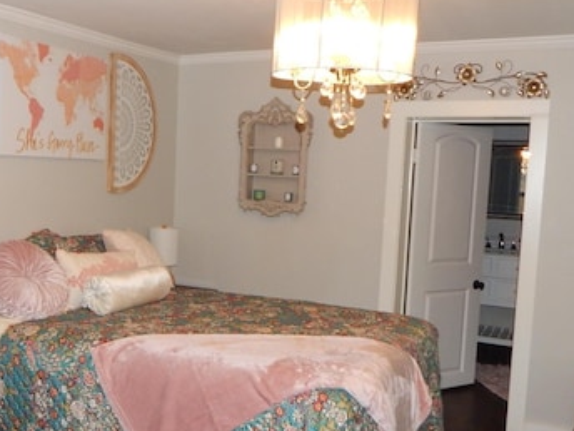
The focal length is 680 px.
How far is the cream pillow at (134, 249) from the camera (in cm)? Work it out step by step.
Opposite edges: (102, 231), (165, 265)
True size ≈ 44.2 cm
Size in the image = √((165 − 102)² + (265 − 231)²) = 72 px
Distance from the camera = focal length × true size / size in the image = 680 × 44.2 / 72 = 417.4 cm
